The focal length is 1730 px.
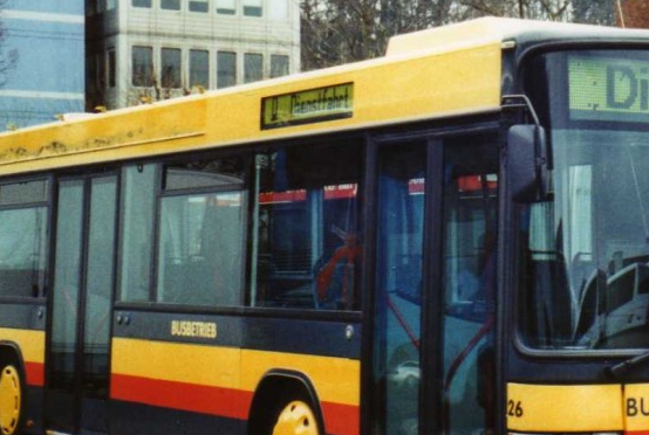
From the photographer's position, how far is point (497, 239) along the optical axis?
8.43m

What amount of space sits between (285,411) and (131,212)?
3.05 m

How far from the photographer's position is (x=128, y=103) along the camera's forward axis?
2254 inches

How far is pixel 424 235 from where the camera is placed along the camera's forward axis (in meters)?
9.21

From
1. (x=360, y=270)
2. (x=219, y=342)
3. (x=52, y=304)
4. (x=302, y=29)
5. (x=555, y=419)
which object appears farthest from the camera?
(x=302, y=29)

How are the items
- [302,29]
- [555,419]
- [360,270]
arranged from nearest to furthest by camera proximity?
[555,419] → [360,270] → [302,29]

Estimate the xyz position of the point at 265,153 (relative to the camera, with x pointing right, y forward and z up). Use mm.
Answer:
(-379, 11175, 412)

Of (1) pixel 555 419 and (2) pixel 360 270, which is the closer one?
(1) pixel 555 419

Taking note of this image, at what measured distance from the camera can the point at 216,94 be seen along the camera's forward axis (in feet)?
38.9

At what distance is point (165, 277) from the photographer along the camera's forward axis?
12.5 meters

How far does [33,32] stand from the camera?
68470 millimetres

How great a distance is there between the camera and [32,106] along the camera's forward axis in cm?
6856

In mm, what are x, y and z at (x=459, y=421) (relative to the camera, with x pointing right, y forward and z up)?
(685, 8750, -1036)

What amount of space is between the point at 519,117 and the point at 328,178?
7.21 feet

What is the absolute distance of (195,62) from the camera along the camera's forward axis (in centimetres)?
7282

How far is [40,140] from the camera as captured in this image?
1539 centimetres

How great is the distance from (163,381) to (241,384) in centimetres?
139

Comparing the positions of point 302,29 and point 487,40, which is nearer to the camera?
point 487,40

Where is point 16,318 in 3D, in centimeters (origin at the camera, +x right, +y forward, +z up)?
(-269, 1551, -89)

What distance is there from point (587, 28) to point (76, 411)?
701 centimetres

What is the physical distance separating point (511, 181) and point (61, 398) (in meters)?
7.38

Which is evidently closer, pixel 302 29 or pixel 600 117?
pixel 600 117

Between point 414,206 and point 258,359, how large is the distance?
2103 mm
